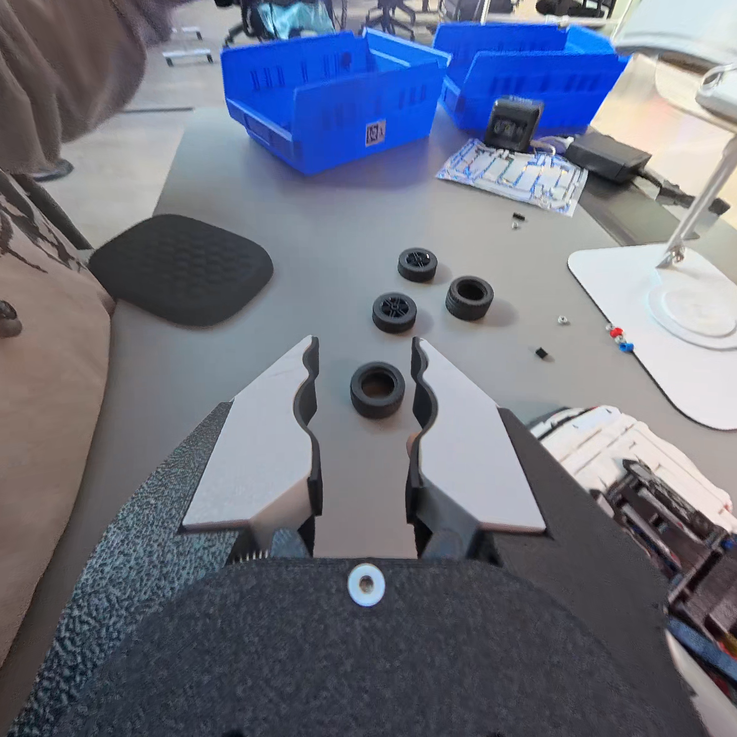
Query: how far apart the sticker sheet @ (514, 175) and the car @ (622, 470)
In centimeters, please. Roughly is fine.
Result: Roughly 47 cm in a straight line.
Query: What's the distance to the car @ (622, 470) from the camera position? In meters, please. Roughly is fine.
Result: 0.18 m, roughly.
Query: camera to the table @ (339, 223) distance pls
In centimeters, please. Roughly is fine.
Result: Its depth is about 40 cm.
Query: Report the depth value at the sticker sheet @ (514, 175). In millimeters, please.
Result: Looks like 476 mm.
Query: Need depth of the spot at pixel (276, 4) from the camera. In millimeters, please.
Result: It's roughly 1914 mm from the lens.
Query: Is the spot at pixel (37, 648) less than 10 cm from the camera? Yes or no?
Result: No.
